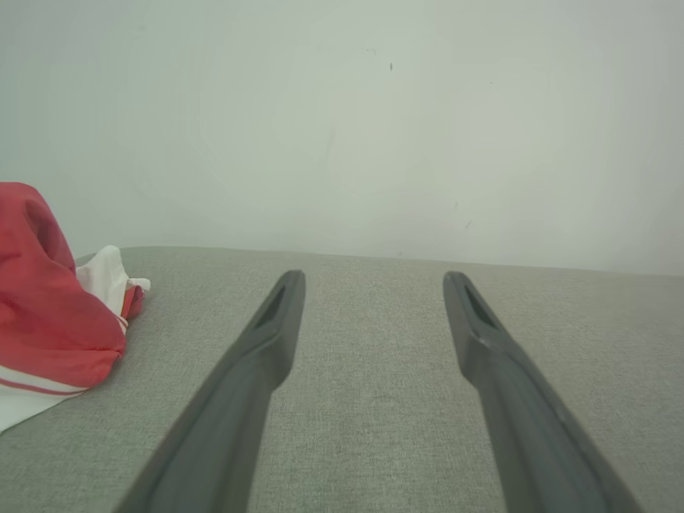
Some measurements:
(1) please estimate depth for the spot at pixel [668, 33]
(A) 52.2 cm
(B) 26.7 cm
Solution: A
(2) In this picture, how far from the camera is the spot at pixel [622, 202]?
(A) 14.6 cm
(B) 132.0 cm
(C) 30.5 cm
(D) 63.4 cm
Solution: D
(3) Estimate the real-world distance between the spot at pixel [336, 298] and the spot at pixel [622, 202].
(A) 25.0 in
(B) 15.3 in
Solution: A
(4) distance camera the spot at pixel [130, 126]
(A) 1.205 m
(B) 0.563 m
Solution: B
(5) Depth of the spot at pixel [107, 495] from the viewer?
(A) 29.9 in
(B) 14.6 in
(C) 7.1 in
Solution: C
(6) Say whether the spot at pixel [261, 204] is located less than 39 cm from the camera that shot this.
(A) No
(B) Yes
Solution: A
